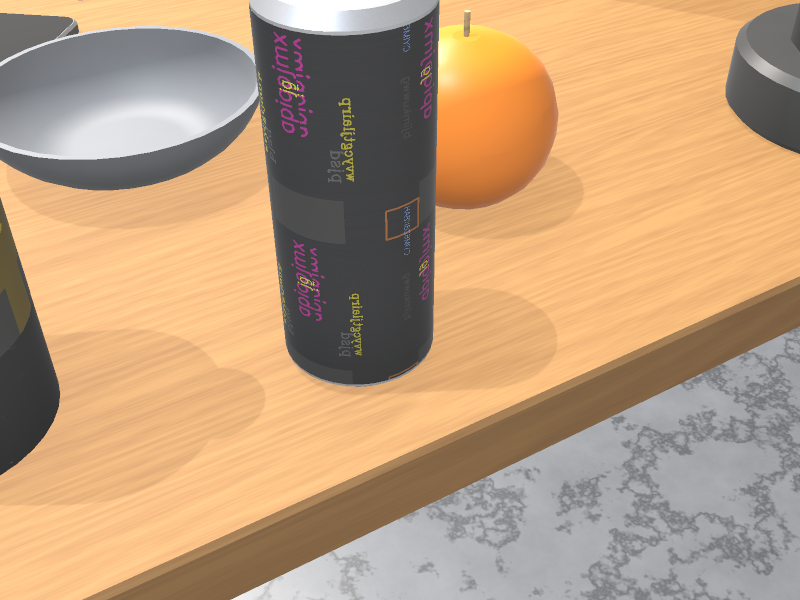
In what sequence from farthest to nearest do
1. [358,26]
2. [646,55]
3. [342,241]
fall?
[646,55], [342,241], [358,26]

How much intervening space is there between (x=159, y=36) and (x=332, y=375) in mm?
248

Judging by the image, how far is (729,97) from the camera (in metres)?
0.481

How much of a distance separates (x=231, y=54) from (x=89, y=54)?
74mm

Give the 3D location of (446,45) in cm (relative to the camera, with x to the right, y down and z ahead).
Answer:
(1.8, -10.0, 37.8)

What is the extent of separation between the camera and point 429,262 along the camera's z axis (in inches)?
12.31

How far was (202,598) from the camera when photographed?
29.0 centimetres

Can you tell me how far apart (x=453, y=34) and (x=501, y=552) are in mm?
819

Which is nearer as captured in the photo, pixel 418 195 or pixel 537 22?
pixel 418 195

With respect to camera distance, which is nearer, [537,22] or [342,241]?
[342,241]

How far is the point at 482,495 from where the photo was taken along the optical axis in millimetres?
1159

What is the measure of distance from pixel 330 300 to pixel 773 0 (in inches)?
17.01

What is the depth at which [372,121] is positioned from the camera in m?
0.264

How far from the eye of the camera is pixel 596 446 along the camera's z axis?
122.0 cm

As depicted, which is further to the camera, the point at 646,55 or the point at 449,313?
the point at 646,55

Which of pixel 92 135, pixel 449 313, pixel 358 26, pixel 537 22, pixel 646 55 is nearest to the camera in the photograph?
pixel 358 26

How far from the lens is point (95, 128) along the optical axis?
0.467m

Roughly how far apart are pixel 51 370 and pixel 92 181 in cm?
10.6

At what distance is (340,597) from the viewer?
1.050 m

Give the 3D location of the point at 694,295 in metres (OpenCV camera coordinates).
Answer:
(0.113, -0.002, 0.369)

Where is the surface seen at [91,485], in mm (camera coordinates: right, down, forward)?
(-96, 58, 297)

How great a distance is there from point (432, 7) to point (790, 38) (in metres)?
0.283

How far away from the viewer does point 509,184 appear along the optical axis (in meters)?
0.388
